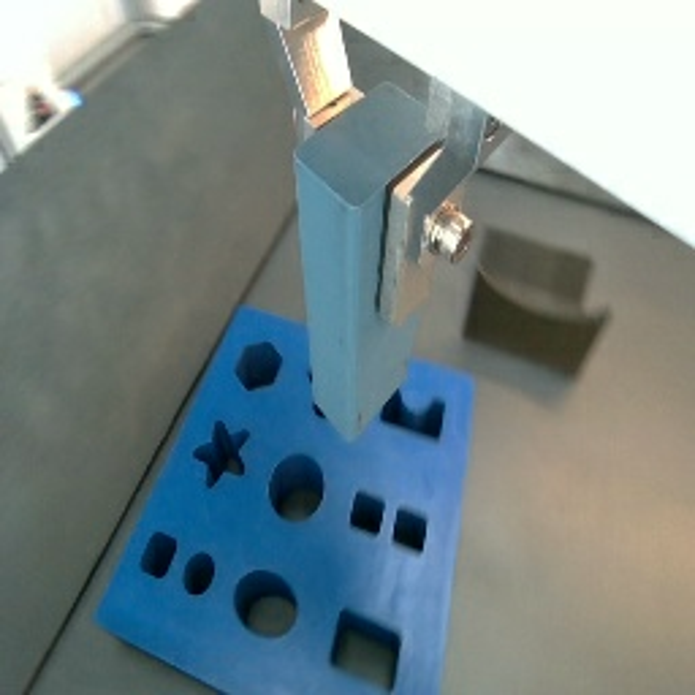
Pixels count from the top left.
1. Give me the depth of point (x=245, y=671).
About 269 millimeters.
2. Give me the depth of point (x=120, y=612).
About 287 millimeters.
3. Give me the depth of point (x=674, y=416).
About 406 millimeters.
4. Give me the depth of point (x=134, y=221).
About 411 millimeters.
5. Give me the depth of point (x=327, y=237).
About 127 millimeters.
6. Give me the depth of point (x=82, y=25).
About 810 millimeters.
